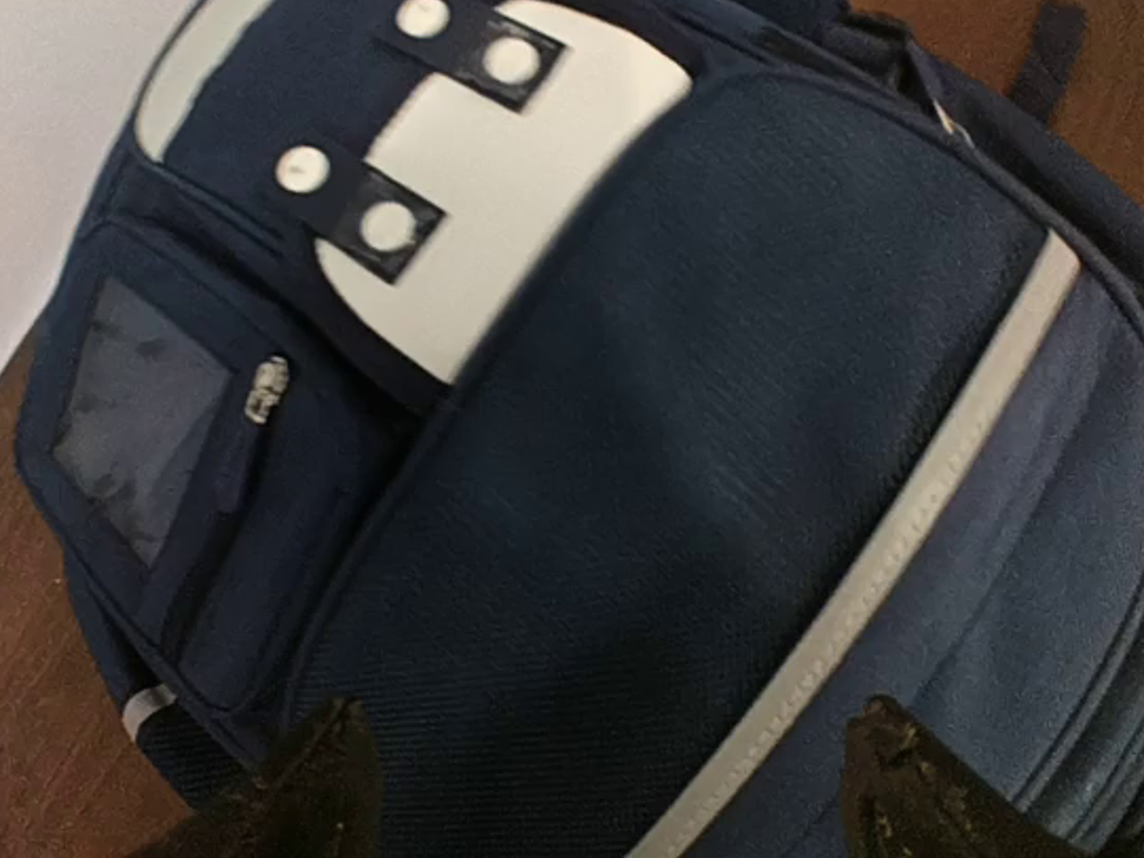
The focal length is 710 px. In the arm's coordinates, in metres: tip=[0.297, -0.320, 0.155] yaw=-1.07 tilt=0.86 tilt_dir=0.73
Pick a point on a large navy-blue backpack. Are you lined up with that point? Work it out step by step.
Large navy-blue backpack: at (586, 362)
Spot straight below the gripper: (673, 712)
Error right in the image ≈ -0.017 m
Error up in the image ≈ 0.079 m
Image right, in the arm's axes = (cos(yaw), sin(yaw)) = (cos(-1.07), sin(-1.07)) = (0.480, -0.877)
Image up, in the arm's axes = (-sin(yaw), cos(yaw)) = (0.877, 0.480)
Move = error right × image right + error up × image up = -0.017 × (0.480, -0.877) + 0.079 × (0.877, 0.480) = (0.061, 0.053) m
Target = tip + move = (0.297, -0.320) + (0.061, 0.053) = (0.358, -0.267) m
Distance to move = √(0.061² + 0.053²) = 0.081 m
Lined up (within 0.02 m)? 0.081 ≥ 0.02, so no
